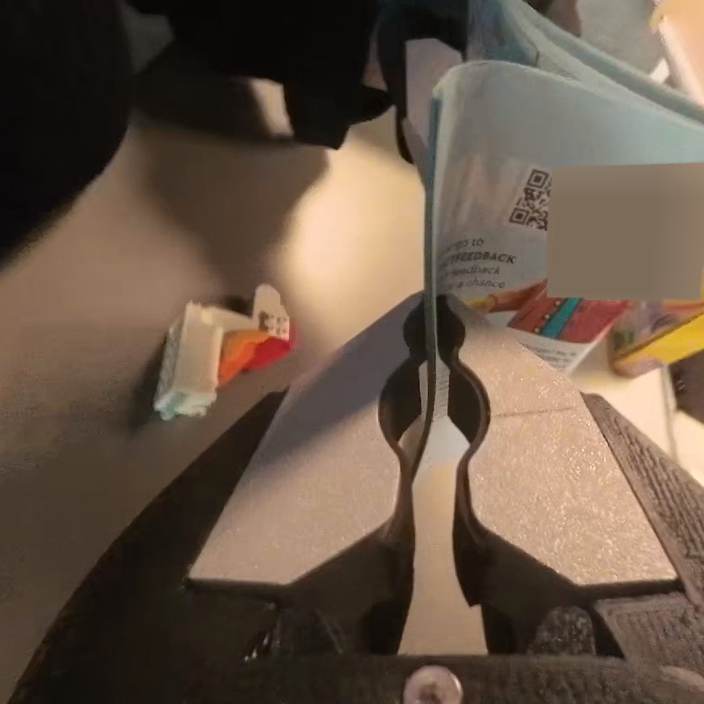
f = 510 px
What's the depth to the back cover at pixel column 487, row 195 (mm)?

Approx. 118 millimetres.

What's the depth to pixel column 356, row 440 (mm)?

Approx. 87 millimetres.

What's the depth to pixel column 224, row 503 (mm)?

Approx. 79 millimetres.

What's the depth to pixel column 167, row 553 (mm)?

Approx. 74 millimetres.

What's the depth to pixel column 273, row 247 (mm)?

Approx. 377 millimetres.

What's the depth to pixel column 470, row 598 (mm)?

Approx. 309 millimetres.

